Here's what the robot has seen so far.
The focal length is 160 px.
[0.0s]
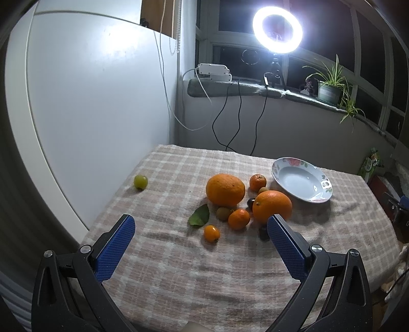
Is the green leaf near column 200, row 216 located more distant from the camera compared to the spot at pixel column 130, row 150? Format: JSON {"result": false}
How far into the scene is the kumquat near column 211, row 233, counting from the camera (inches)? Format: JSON {"result_in": 9.1}
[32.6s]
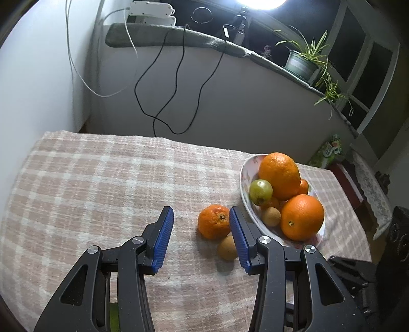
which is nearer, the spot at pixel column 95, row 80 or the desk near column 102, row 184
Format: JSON {"result": "desk near column 102, row 184"}
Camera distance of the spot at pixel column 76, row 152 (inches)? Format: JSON {"result_in": 7.1}
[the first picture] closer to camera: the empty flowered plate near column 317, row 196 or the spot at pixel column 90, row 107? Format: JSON {"result": "spot at pixel column 90, row 107"}
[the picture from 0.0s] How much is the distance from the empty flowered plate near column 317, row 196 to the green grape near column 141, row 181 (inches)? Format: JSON {"result_in": 16.3}
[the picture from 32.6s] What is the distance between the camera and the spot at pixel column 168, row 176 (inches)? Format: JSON {"result_in": 8.3}
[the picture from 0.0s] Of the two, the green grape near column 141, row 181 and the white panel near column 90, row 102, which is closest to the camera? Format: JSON {"result": "white panel"}
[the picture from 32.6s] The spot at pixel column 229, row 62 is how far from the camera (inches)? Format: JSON {"result_in": 15.4}
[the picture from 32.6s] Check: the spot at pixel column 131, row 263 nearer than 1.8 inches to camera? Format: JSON {"result": false}
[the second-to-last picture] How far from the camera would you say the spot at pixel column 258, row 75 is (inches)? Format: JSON {"result_in": 46.4}
